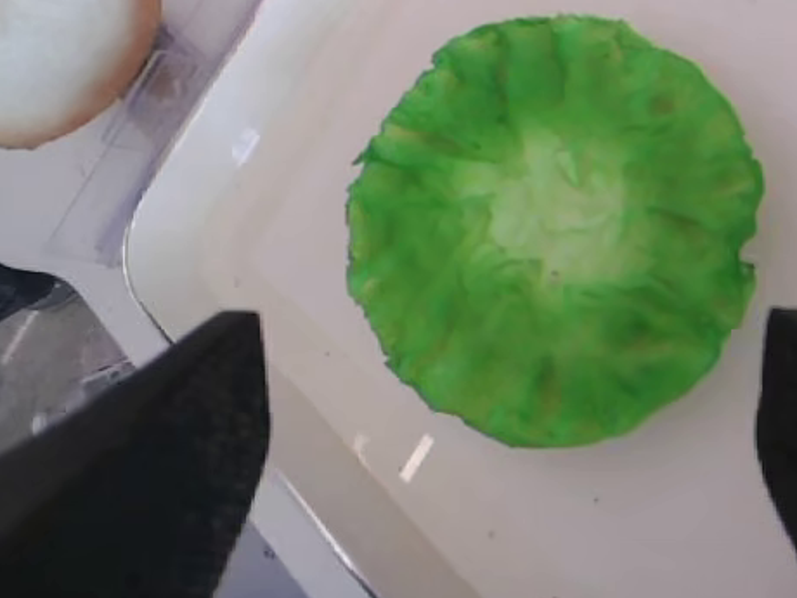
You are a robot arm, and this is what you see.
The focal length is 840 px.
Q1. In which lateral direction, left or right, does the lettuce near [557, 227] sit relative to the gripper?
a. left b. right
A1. b

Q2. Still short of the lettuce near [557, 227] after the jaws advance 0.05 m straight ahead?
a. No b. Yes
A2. b

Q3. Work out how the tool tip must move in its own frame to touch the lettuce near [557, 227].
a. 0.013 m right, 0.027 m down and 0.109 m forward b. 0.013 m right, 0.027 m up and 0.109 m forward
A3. a

